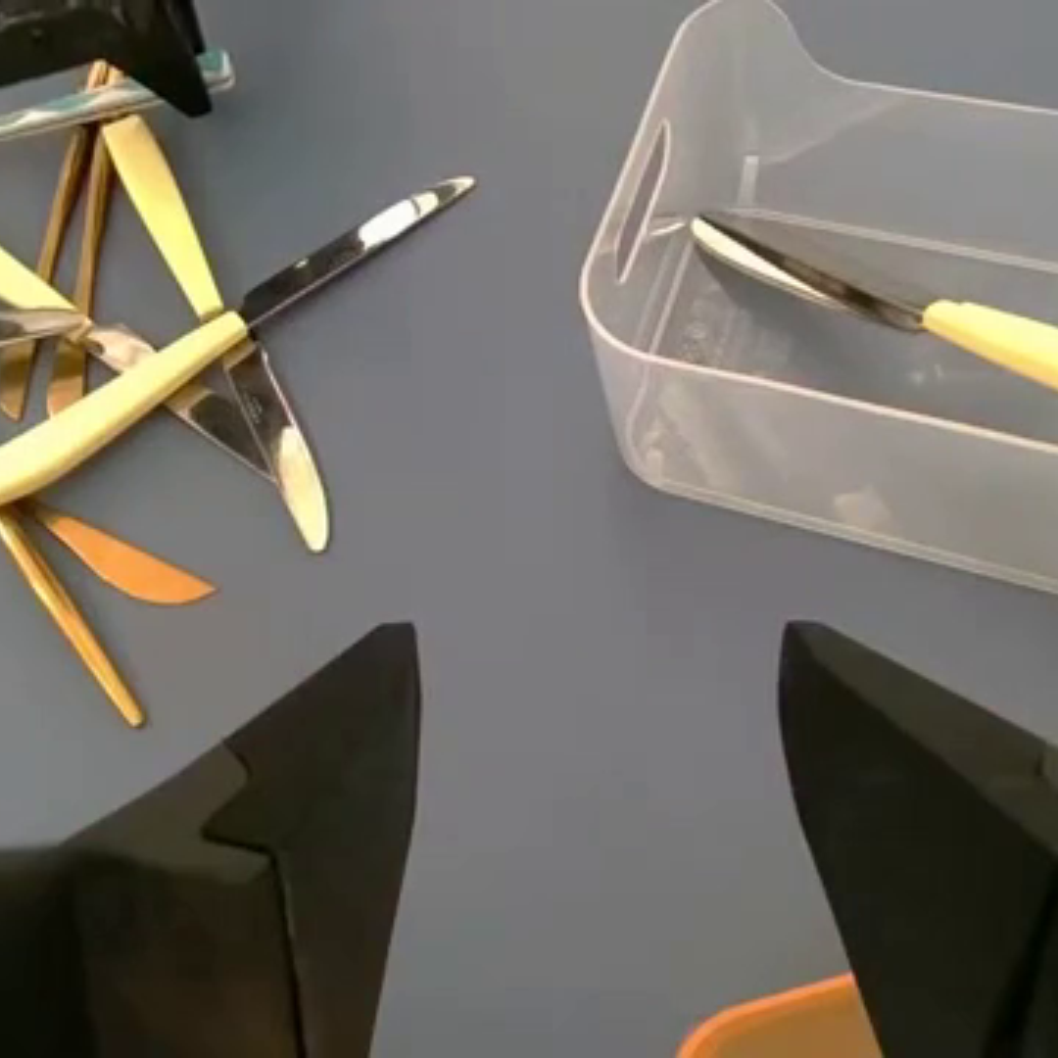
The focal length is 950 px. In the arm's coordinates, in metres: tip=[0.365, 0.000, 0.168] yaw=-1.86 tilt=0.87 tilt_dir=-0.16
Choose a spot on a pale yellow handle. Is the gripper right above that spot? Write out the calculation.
Pale yellow handle: at (24, 465)
Where the gripper would land: (636, 888)
Gap right in the picture ≈ -0.195 m
Gap up in the picture ≈ 0.132 m
Picture right, in the arm's axes = (cos(yaw), sin(yaw)) = (cos(-1.86), sin(-1.86)) = (-0.285, -0.958)
Picture up, in the arm's axes = (-sin(yaw), cos(yaw)) = (0.958, -0.285)
Move = gap right × picture right + gap up × picture up = -0.195 × (-0.285, -0.958) + 0.132 × (0.958, -0.285) = (0.182, 0.149) m
Goal = tip + move = (0.365, 0.000) + (0.182, 0.149) = (0.547, 0.149) m
Length of the move = √(0.182² + 0.149²) = 0.235 m
Lined up (within 0.02 m)? 0.235 ≥ 0.02, so no
